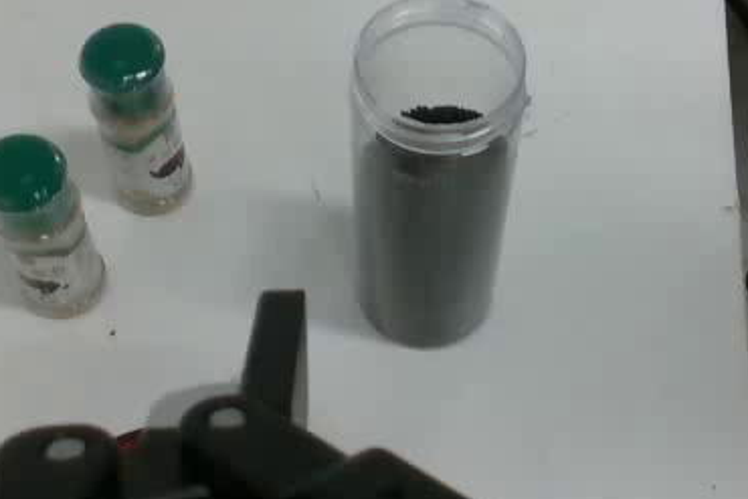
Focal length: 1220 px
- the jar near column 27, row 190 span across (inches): 1.3
